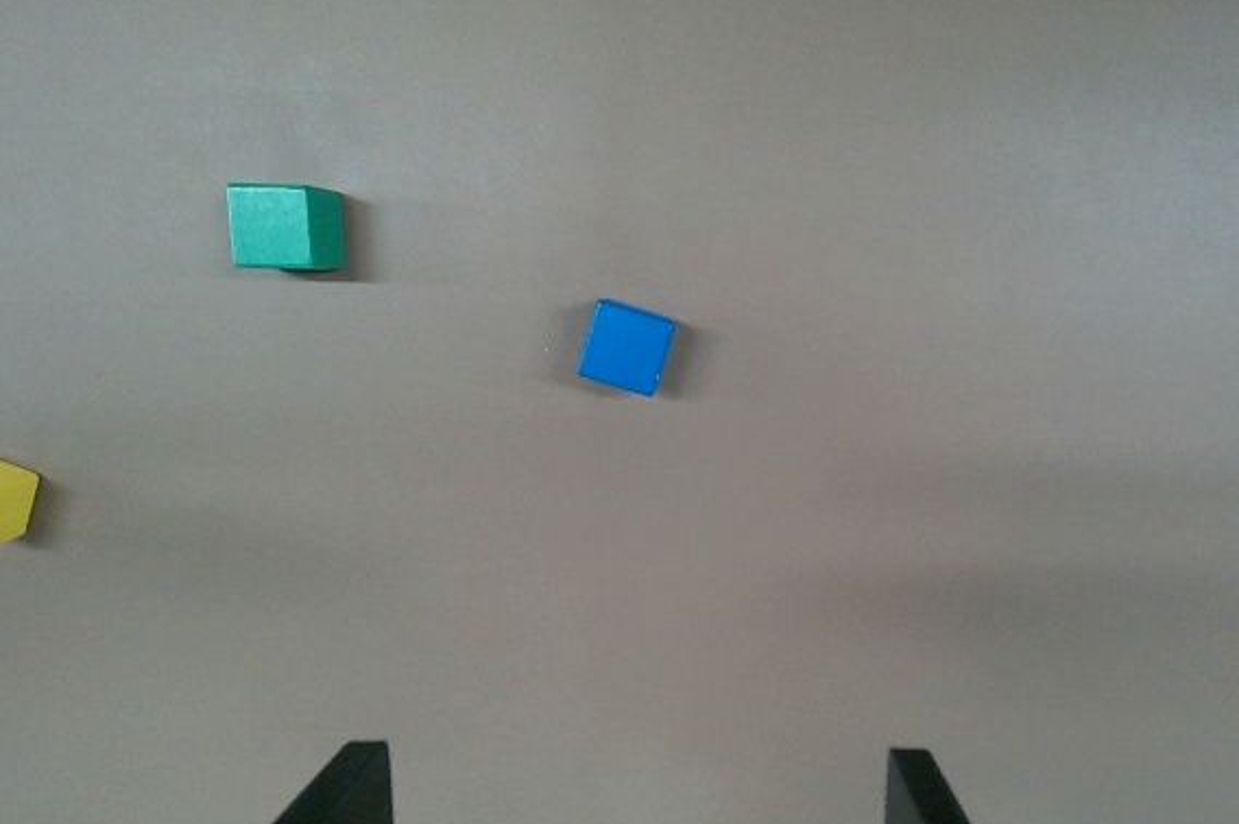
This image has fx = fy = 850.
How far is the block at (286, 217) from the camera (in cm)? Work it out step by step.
True size ~ 4.8 cm
Endpoints: (286, 186), (286, 269)
Size in pixels = 269 - 186 = 83 px
Depth = focal length * true size / size in pixels = 850 * 4.8 / 83 = 49.2 cm
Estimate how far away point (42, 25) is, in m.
0.526
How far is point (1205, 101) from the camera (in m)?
0.541
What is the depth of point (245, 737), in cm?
63.2
